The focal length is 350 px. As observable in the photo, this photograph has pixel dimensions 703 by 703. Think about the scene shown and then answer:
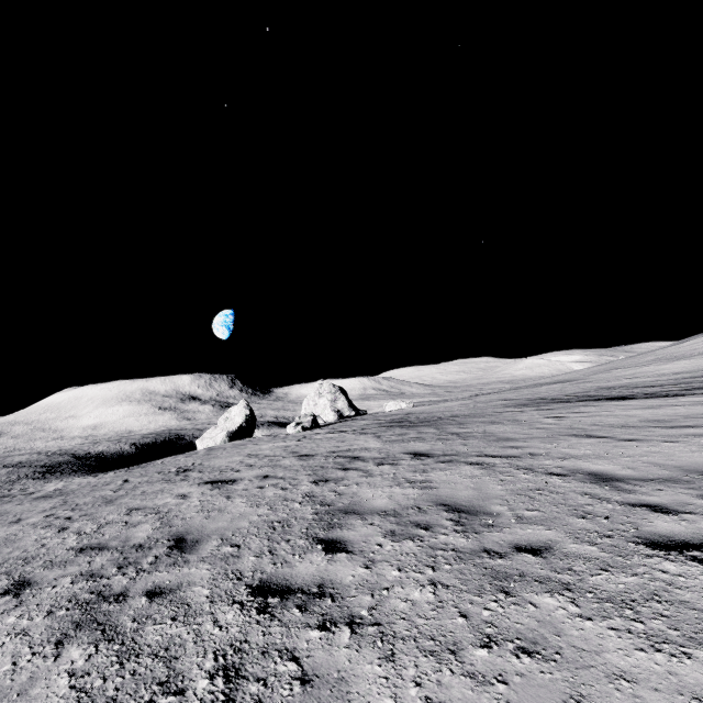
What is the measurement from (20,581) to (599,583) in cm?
695

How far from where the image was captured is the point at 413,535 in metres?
4.51

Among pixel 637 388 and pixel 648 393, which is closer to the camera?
pixel 648 393

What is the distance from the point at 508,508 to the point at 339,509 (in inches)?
102

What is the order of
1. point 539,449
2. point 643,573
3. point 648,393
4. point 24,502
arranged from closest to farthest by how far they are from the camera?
point 643,573, point 539,449, point 24,502, point 648,393

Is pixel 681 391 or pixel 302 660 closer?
pixel 302 660

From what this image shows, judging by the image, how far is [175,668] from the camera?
9.07 ft

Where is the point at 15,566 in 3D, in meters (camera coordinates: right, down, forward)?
(-5.14, 3.29, 5.38)

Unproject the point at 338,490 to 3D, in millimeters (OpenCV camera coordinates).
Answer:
(-247, 2719, 6879)

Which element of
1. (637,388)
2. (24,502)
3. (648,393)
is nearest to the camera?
(24,502)

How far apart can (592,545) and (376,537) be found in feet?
7.96

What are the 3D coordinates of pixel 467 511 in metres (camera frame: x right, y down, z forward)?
(1.66, 2.29, 5.04)

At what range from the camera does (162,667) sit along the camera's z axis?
9.16 feet

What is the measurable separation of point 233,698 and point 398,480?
4.87 metres

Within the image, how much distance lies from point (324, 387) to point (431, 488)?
39.1m

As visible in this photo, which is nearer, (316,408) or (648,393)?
(648,393)

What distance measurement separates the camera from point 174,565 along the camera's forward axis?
453cm

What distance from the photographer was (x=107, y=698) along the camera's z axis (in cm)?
255

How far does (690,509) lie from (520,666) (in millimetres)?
3554

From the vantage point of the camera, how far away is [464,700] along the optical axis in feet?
7.27

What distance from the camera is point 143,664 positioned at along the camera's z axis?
2846 millimetres

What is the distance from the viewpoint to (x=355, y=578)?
12.1 ft

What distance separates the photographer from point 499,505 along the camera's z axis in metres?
5.08
